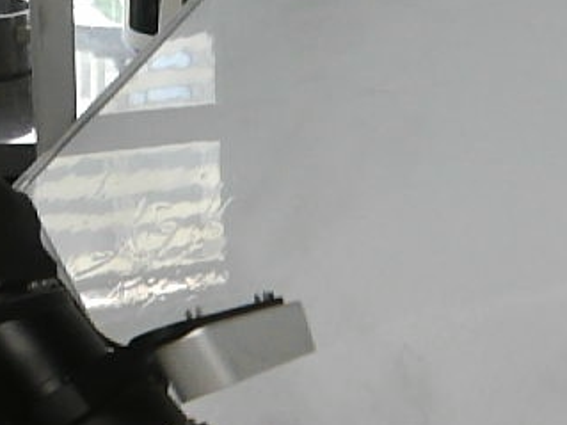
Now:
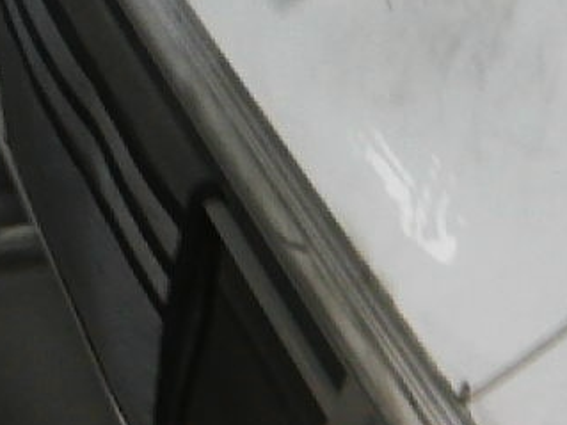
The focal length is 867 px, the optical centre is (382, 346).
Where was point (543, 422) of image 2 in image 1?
out of view
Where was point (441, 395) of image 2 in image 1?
out of view
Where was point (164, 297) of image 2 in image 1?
out of view
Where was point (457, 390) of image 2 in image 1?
out of view
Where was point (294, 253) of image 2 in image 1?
out of view
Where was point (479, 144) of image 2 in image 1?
out of view
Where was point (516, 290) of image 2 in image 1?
out of view
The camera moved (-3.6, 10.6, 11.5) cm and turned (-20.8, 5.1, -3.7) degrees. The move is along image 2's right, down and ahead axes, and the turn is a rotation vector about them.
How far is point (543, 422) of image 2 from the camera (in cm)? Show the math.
Same point in image 1: out of view, so can't triangulate
Depth ≈ 21.8 cm
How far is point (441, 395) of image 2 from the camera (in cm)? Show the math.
Same point in image 1: out of view, so can't triangulate
Depth ≈ 23.1 cm
